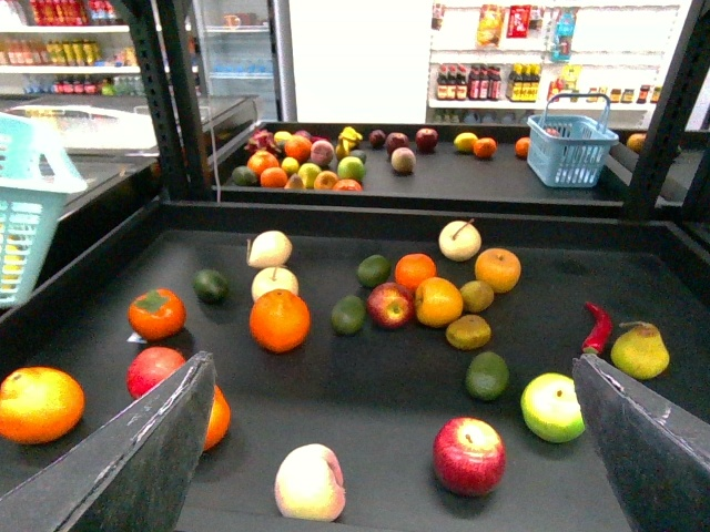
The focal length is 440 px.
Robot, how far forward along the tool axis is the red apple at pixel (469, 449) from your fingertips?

Around 253 millimeters forward.

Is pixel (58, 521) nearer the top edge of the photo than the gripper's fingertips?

No.

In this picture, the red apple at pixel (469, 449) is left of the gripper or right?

Easy: right.

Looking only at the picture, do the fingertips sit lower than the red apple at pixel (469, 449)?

No.

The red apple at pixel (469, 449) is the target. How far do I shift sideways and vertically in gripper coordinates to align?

Move the gripper 120 millimeters right and 352 millimeters down.

